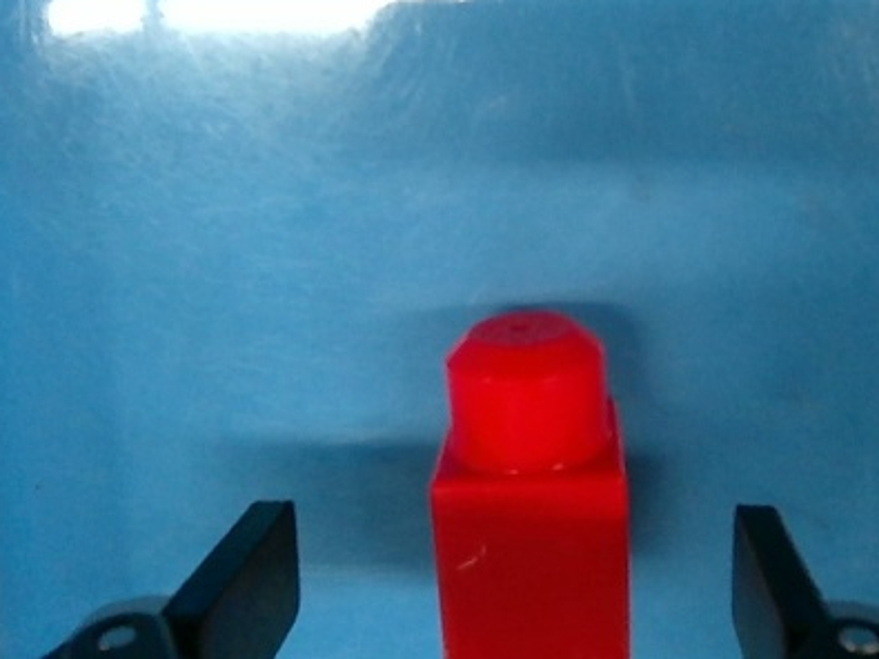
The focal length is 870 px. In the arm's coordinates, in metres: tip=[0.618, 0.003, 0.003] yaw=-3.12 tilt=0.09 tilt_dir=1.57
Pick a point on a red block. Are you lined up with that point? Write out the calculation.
Red block: at (528, 535)
Spot straight below the gripper: (513, 567)
Error right in the image ≈ 0.004 m
Error up in the image ≈ 0.020 m
Image right, in the arm's axes = (cos(yaw), sin(yaw)) = (cos(-3.12), sin(-3.12)) = (-1.000, -0.022)
Image up, in the arm's axes = (-sin(yaw), cos(yaw)) = (0.022, -1.000)
Move = error right * image right + error up * image up = 0.004 * (-1.000, -0.022) + 0.020 * (0.022, -1.000) = (-0.004, -0.020) m
New position = tip + move = (0.618, 0.003) + (-0.004, -0.020) = (0.614, -0.017) m
Length of the move = sqrt((-0.004)^2 + (-0.020)^2) = 0.02040 m
Lined up (within 0.02 m)? 0.02040 >= 0.02, so no
